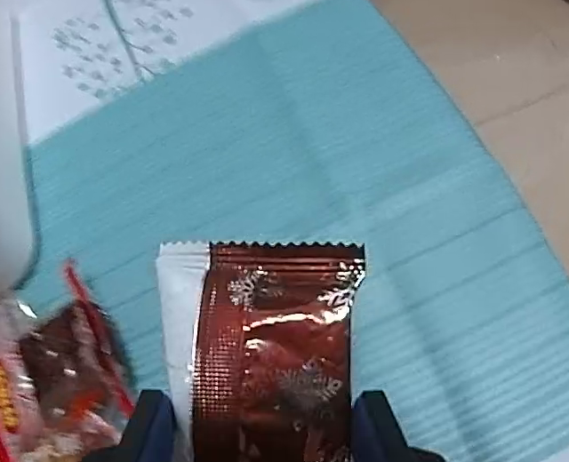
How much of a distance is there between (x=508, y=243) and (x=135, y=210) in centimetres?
15.5

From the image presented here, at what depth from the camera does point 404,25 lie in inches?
43.35

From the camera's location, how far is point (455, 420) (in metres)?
0.169

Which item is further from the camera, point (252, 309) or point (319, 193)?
point (319, 193)

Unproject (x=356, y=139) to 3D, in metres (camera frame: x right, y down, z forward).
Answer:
(0.030, -0.038, 0.222)

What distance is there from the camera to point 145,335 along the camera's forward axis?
0.682 feet

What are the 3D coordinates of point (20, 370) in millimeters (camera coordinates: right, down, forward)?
(-106, 56, 196)

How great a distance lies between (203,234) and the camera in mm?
220

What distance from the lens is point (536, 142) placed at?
0.932 metres

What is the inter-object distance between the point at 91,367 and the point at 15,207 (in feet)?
0.298

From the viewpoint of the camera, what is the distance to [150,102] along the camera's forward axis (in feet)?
0.844

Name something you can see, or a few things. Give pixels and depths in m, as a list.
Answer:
- dark red foil packet [274, 398]: 0.118 m

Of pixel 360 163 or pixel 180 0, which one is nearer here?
pixel 360 163

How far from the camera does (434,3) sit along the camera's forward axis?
1112 millimetres

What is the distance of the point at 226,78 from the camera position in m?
0.251

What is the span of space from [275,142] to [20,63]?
0.617 ft

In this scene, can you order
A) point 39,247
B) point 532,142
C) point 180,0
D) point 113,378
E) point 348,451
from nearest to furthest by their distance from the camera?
point 348,451
point 113,378
point 39,247
point 180,0
point 532,142
